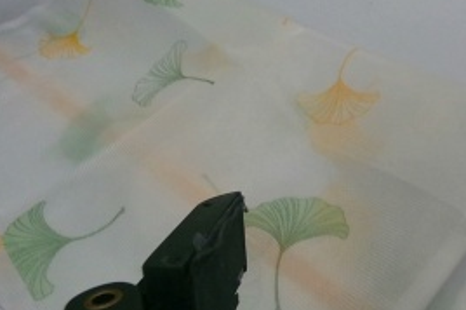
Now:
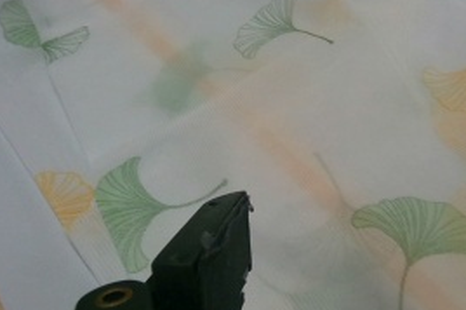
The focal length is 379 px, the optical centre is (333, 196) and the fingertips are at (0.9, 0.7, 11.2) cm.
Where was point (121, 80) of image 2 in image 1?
[29, 140]
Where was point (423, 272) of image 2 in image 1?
[295, 255]
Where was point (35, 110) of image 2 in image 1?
out of view
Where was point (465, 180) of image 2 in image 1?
[332, 177]
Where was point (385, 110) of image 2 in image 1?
[263, 131]
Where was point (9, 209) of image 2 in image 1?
out of view
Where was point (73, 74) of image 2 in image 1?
out of view
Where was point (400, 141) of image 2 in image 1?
[277, 154]
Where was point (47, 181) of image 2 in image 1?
out of view
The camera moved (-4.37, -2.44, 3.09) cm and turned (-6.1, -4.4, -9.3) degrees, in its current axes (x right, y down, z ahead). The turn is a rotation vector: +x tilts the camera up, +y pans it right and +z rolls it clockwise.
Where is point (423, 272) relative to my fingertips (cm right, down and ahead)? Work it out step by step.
Match in image 1: (295, 255)
Lens distortion: small
Corrected for the turn = (295, 255) rotated by (6.1, 4.4, 9.3) degrees = (319, 210)
Disparity in x = 319 - 423 = -104 px
Pixels from centre = 319 - 333 = -14 px
Depth = (focal length × move right - pixels from centre × move ahead) / disparity = (379 × (-4.37) - (-14) × 3.09) / (-104) = (-1656.23 - (-43.26)) / (-104) = -1612.97 / (-104) = 15.5 cm
Right of the camera = (x - centre x) × depth / focal length = (423 - 333) × 15.5 / 379 = 3.7 cm
Down from the camera = (y - centre y) × depth / focal length = (272 - 196) × 15.5 / 379 = 3.1 cm
Offset = (right, down, depth) - fingertips = (3.7, 3.1, 15.5) - (0.9, 0.7, 11.2) = (2.8, 2.4, 4.3) cm
Between the fingers? no
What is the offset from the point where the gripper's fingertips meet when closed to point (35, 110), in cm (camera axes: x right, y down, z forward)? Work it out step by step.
Match in image 1: out of view, so can't triangulate
Depth by eye ≈ 20.6 cm
Right of the camera = (x - centre x) × depth / focal length = (35 - 333) × 20.6 / 379 = -16.2 cm
Down from the camera = (y - centre y) × depth / focal length = (110 - 196) × 20.6 / 379 = -4.7 cm
Offset = (right, down, depth) - fingertips = (-16.2, -4.7, 20.6) - (0.9, 0.7, 11.2) = (-17.1, -5.4, 9.4) cm
Between the fingers? no
